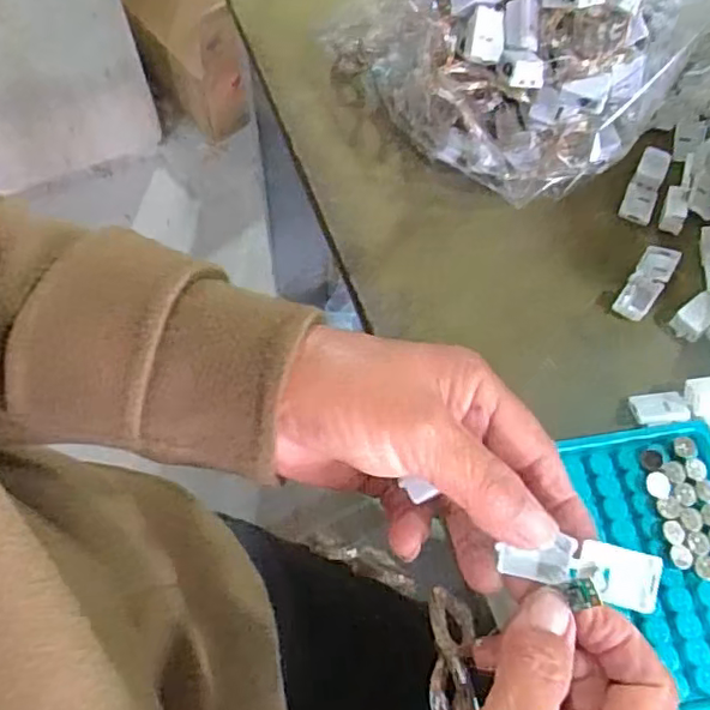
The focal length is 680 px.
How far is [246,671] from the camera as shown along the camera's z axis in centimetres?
39.0

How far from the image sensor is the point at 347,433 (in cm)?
23.4

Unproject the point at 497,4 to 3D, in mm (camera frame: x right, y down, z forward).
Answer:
(76, -188, 366)

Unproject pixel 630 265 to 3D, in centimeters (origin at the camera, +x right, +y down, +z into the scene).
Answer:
(16.5, -5.4, 41.0)

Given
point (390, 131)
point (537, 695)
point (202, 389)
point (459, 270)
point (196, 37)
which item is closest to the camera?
point (537, 695)

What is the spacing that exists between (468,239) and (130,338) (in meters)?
0.23

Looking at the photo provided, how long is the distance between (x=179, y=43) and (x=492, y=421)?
117.0cm

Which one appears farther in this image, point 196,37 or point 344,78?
point 196,37

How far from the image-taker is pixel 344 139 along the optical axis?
0.45 meters

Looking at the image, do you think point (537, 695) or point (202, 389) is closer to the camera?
point (537, 695)

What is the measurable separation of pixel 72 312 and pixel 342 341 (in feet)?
0.32

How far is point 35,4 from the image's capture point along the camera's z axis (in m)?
0.99

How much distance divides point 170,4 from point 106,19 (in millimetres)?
177

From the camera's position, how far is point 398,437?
0.747 ft

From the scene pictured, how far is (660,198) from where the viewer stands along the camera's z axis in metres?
0.42

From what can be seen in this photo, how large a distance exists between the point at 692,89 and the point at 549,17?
0.15 m

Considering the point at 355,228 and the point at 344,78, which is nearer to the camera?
the point at 355,228

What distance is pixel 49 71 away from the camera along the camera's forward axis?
107.6 cm

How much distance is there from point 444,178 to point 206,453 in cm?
25.6

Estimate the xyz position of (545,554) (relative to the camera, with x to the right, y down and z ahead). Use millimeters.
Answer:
(69, 73, 250)

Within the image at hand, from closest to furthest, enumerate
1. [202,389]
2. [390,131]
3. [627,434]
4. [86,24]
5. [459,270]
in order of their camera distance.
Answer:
[202,389], [627,434], [459,270], [390,131], [86,24]

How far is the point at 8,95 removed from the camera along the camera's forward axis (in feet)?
3.54

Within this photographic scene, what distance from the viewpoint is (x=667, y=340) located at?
0.39 metres
